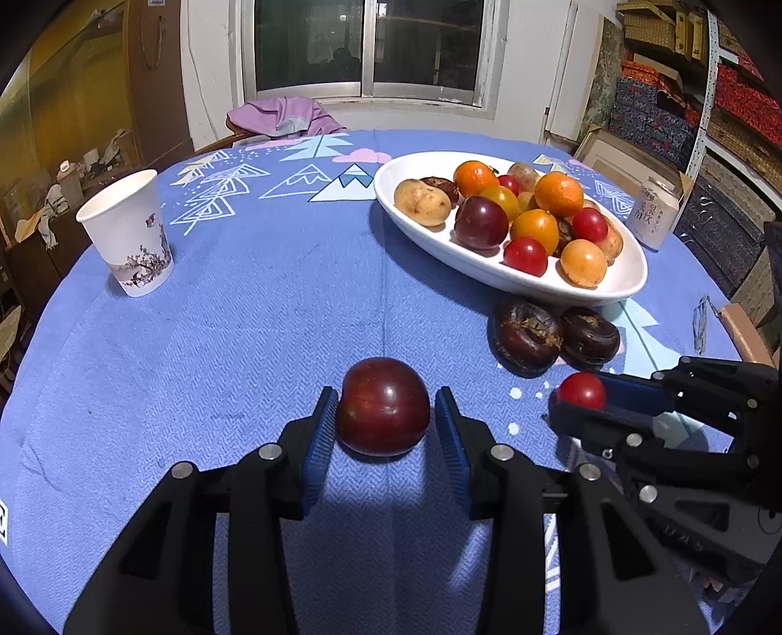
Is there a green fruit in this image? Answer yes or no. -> no
Where in the image can you see a plate? If it isn't there, say 'unknown'. -> (489,279)
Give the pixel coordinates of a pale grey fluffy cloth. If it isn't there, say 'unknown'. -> unknown
Point to a purple cloth. If it isn't there, say 'unknown'. -> (284,115)
Planning a pinch grasp: is the dark red plum at (382,406) narrower than the 3 inches finger gap? Answer yes or no. If it isn't there, say 'unknown'. -> yes
